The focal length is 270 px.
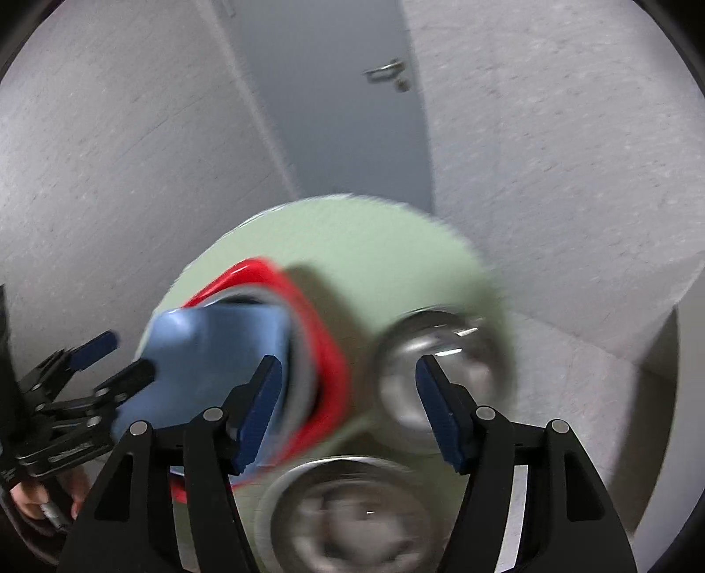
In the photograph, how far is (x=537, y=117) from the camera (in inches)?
18.80

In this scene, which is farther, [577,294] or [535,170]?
[577,294]

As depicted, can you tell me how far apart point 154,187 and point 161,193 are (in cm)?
4.7

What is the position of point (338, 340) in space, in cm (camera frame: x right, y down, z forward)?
(-1.2, 5.2, 28.2)

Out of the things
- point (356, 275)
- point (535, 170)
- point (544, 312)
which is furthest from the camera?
point (544, 312)

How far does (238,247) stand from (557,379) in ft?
4.198

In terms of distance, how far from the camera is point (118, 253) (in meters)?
0.855

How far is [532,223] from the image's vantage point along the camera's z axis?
747 mm

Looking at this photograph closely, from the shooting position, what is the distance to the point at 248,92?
1014 mm

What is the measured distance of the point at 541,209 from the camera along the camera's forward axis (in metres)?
0.689

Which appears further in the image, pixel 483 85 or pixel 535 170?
pixel 535 170

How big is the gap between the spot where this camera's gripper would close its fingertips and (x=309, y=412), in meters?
0.073

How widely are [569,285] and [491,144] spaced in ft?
2.035

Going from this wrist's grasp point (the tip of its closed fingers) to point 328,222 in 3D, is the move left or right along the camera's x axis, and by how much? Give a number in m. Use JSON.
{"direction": "left", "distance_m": 0.033}

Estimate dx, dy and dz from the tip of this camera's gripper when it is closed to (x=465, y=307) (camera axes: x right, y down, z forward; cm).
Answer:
(11.9, -1.9, 13.6)

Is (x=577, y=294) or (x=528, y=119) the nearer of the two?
(x=528, y=119)

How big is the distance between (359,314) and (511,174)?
0.729 m

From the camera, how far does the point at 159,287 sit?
3.547 ft

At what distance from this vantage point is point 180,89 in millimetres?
770

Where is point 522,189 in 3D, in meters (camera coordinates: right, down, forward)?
(0.541, -0.317, 0.686)

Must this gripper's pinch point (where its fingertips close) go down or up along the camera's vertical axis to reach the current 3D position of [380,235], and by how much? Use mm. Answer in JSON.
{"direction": "up", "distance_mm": 109}

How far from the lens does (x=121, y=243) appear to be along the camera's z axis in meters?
0.854

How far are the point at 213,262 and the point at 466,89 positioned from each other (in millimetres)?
764

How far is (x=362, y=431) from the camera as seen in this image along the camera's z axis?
22.3 cm

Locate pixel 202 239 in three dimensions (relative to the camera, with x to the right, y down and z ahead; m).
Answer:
(-0.730, -0.255, 1.191)

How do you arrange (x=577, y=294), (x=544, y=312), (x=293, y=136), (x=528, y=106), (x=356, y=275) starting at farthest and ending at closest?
(x=293, y=136) > (x=544, y=312) > (x=577, y=294) > (x=528, y=106) > (x=356, y=275)

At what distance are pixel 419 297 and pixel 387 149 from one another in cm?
87.5
